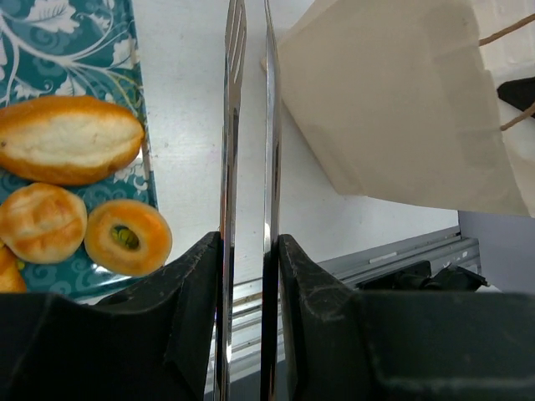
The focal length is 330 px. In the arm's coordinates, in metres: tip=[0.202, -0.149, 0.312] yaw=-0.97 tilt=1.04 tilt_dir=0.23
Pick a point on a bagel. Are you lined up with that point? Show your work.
Bagel: pixel (129, 238)
Where the gripper would land if it went straight down: (139, 228)
Offset right in the picture ≈ -0.009 m
Offset up in the picture ≈ -0.011 m
Picture right, in the arm's axes = (cos(yaw), sin(yaw)) = (cos(-0.97), sin(-0.97)) = (0.565, -0.825)
Picture up, in the arm's axes = (-sin(yaw), cos(yaw)) = (0.825, 0.565)
Move = offset right · picture right + offset up · picture up = -0.009 · (0.565, -0.825) + (-0.011) · (0.825, 0.565) = (-0.014, 0.001) m
New position = tip + move = (0.202, -0.149) + (-0.014, 0.001) = (0.188, -0.148) m
Distance to move = √((-0.014)² + 0.001²) = 0.014 m
Lined up (within 0.02 m)? 0.014 < 0.02, so yes
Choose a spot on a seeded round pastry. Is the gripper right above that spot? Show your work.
Seeded round pastry: pixel (43, 217)
Where the gripper would land if it went straight down: (139, 228)
Offset right in the picture ≈ -0.090 m
Offset up in the picture ≈ 0.012 m
Picture right, in the arm's axes = (cos(yaw), sin(yaw)) = (cos(-0.97), sin(-0.97)) = (0.565, -0.825)
Picture up, in the arm's axes = (-sin(yaw), cos(yaw)) = (0.825, 0.565)
Move = offset right · picture right + offset up · picture up = -0.090 · (0.565, -0.825) + 0.012 · (0.825, 0.565) = (-0.041, 0.081) m
New position = tip + move = (0.202, -0.149) + (-0.041, 0.081) = (0.161, -0.068) m
Distance to move = √((-0.041)² + 0.081²) = 0.091 m
Lined up (within 0.02 m)? 0.091 ≥ 0.02, so no
